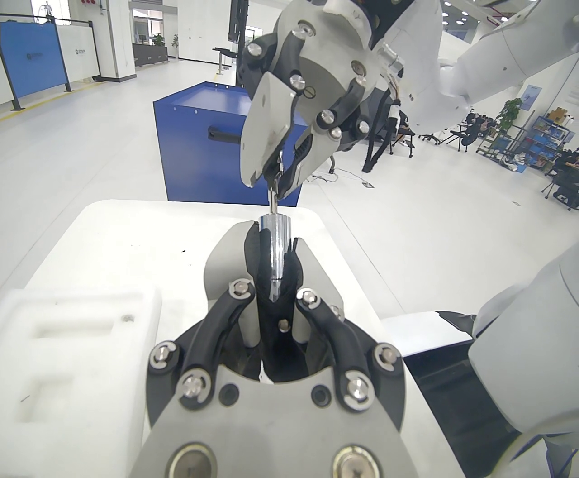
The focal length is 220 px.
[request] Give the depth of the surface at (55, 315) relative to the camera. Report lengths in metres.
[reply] 0.269 metres.
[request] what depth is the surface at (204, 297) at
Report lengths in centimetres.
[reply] Roughly 37.2 centimetres from the viewpoint.
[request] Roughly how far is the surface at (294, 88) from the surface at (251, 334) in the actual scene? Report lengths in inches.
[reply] Estimated: 4.7 inches.
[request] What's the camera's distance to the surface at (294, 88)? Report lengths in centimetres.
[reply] I'd say 10.4 centimetres.
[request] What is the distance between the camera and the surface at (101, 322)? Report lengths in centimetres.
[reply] Close to 27.7 centimetres.
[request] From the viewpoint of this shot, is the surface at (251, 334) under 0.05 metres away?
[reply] No
